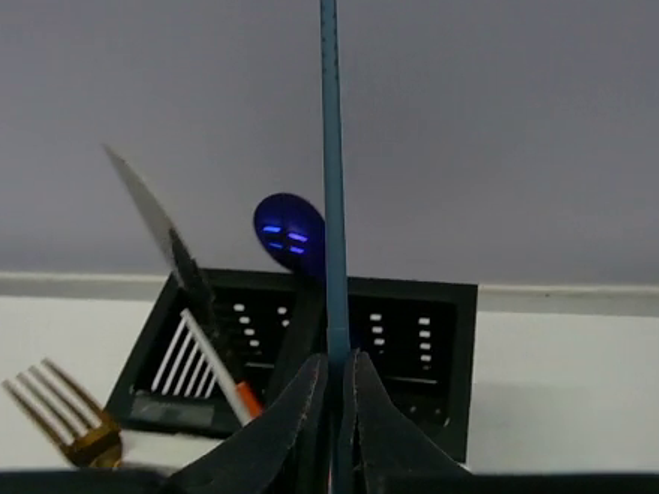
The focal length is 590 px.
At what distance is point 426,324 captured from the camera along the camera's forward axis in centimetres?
34.2

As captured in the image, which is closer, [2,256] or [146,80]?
[146,80]

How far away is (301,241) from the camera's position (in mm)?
339

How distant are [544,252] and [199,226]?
0.29 metres

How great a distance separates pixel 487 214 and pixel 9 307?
443mm

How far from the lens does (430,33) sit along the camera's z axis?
37.3 cm

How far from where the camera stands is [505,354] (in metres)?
0.45

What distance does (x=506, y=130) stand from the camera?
0.41 metres

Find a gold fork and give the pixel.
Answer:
[66, 407]

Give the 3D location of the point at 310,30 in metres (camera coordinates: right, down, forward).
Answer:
(-0.011, -0.136, 0.385)

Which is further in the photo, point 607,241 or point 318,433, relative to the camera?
point 607,241

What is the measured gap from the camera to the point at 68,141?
481 millimetres

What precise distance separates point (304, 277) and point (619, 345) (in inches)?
10.18

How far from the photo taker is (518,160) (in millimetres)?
422

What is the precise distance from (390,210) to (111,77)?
22.5 cm

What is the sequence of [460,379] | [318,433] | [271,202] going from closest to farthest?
[318,433] < [460,379] < [271,202]

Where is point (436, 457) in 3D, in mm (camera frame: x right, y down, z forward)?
(15, 30, 82)

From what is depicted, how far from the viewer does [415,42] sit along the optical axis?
1.241 feet
